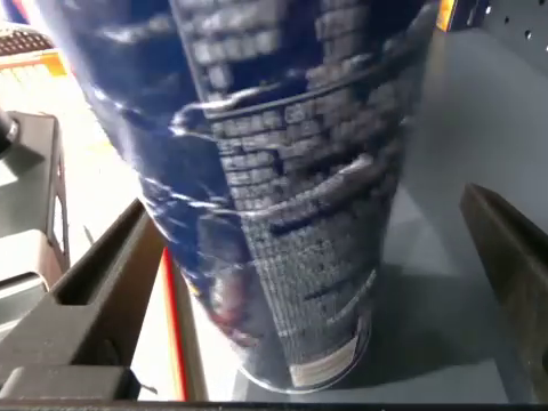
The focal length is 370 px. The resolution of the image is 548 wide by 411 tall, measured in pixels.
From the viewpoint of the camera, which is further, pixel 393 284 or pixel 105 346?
pixel 393 284

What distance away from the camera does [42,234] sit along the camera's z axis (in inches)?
14.63

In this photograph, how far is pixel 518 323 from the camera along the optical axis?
0.09 meters

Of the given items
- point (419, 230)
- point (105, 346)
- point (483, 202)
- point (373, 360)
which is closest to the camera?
point (105, 346)

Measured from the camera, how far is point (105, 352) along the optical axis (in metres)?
0.08

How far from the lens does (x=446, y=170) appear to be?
0.772ft

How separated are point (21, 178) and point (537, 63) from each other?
0.51 meters

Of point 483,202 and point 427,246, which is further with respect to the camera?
point 427,246

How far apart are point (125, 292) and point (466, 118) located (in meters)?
0.27

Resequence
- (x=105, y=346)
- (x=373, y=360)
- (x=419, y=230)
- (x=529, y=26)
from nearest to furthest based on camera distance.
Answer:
(x=105, y=346), (x=373, y=360), (x=419, y=230), (x=529, y=26)

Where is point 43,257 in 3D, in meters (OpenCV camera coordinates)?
(-0.215, 0.049, 0.358)

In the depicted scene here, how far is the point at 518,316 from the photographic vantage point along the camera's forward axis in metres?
0.09

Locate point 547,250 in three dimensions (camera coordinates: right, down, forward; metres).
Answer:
(0.067, 0.011, 0.086)

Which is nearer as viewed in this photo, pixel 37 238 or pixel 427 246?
pixel 427 246

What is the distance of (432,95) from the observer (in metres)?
0.28

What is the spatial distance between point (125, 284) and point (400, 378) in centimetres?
13.1

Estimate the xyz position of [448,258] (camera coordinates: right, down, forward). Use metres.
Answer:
(0.095, 0.029, 0.196)

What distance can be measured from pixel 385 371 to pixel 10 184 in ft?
1.40

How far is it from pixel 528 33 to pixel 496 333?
0.26m

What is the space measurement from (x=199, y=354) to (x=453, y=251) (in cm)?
14.3

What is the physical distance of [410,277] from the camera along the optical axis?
190mm

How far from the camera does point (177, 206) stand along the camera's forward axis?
2.69 inches

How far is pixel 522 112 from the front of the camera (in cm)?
26.4
